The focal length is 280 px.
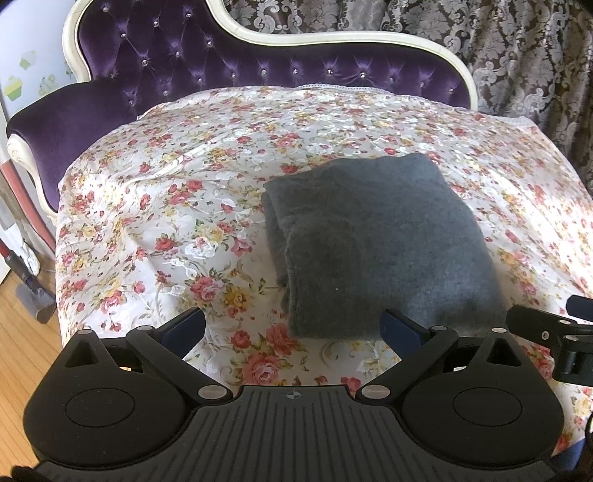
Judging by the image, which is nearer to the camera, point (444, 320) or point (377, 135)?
point (444, 320)

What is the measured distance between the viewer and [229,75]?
2.229ft

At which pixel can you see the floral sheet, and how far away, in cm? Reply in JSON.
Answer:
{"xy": [178, 207], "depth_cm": 30.2}

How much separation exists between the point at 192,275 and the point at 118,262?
0.10 metres

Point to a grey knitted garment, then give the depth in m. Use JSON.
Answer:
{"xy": [374, 241], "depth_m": 0.202}

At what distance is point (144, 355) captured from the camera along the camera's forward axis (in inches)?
2.80

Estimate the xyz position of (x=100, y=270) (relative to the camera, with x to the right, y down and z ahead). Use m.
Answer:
(-0.226, 0.027, 0.266)

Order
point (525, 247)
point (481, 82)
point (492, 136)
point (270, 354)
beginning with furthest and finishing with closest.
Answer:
1. point (481, 82)
2. point (492, 136)
3. point (525, 247)
4. point (270, 354)

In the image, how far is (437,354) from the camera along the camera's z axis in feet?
0.23

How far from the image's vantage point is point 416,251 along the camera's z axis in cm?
19.6

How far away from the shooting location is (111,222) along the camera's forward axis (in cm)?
35.1

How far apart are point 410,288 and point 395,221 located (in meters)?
0.07

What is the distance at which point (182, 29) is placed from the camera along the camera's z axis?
1.830 feet

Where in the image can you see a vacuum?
[23, 268]

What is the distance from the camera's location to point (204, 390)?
0.195 ft

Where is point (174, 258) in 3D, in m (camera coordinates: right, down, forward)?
(-0.114, 0.011, 0.250)

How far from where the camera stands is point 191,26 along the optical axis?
562 mm

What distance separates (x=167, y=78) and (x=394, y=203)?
0.76m

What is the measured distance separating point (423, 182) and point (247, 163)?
24.7 cm
